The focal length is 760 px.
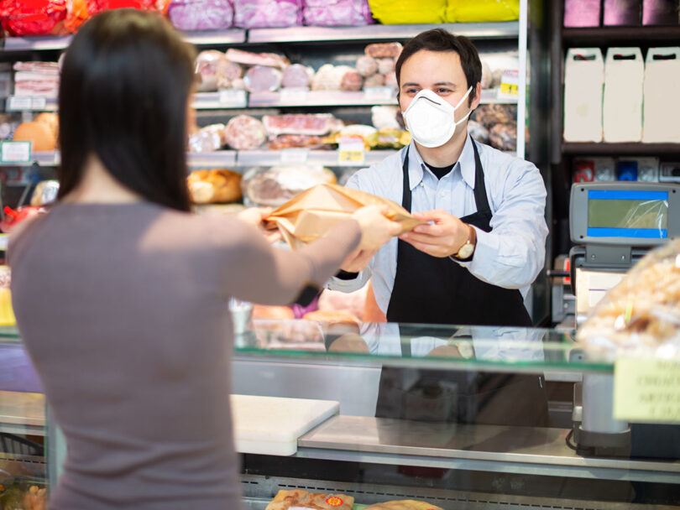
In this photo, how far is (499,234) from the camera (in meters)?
1.92

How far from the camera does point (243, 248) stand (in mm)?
890

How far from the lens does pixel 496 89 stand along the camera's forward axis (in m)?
3.63

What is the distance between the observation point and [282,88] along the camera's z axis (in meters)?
4.11

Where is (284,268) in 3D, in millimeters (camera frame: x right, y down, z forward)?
(-70, 17, 962)

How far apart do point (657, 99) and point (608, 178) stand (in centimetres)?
51

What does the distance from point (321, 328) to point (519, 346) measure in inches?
14.3

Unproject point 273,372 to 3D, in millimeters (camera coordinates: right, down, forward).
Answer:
(-156, 274, 1790)

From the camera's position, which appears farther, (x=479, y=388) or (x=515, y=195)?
(x=515, y=195)

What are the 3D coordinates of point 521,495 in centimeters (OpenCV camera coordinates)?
(35, 47, 148)

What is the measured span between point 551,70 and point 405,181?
196 cm

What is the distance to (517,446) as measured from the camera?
4.81 feet

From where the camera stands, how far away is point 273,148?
4.02m

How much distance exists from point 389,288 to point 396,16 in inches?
79.3

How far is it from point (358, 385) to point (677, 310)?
809 mm

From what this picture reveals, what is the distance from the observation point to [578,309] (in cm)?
200

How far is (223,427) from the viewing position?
954 mm

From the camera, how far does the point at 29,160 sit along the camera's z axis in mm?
4281

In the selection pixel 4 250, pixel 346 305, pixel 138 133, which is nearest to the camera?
pixel 138 133

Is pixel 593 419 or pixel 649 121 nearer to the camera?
pixel 593 419

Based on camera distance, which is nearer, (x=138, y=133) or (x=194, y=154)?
(x=138, y=133)

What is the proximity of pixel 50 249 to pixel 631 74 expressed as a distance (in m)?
3.48

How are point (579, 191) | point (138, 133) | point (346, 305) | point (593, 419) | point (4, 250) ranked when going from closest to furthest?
point (138, 133) < point (593, 419) < point (579, 191) < point (346, 305) < point (4, 250)
